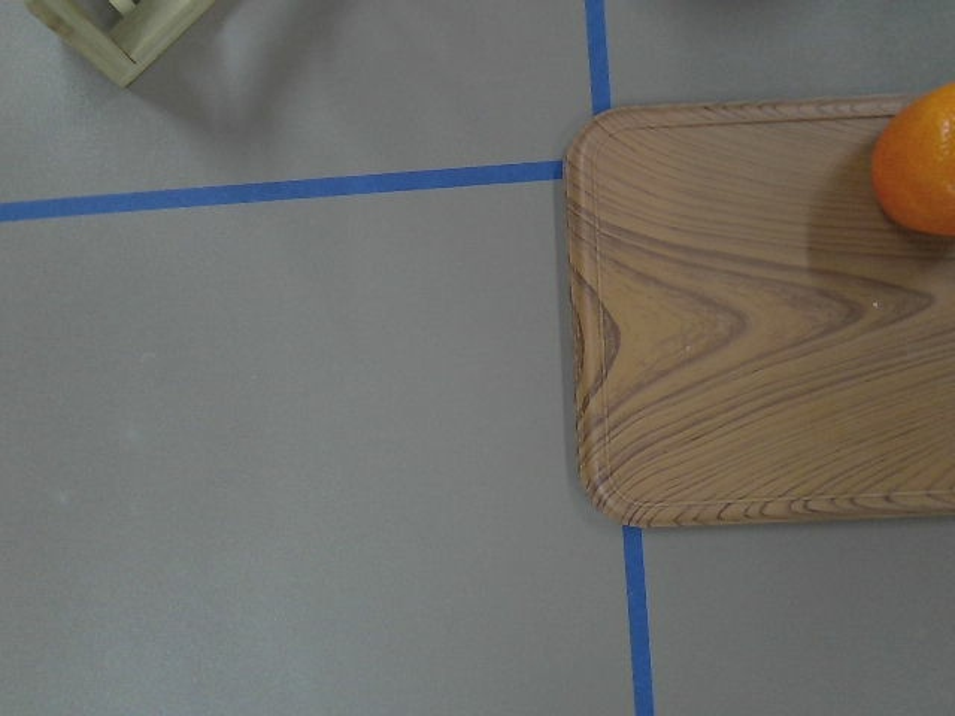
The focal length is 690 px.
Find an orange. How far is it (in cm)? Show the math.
Location: (918, 161)
Endpoints: (913, 100), (913, 230)
Apparent size = 230 - 100 = 130 px
Real size ≈ 6.0 cm
Depth = focal length * real size / apparent size = 690 * 6.0 / 130 = 31.8 cm
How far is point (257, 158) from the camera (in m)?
0.371
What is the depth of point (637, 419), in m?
0.351
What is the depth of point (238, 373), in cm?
36.9
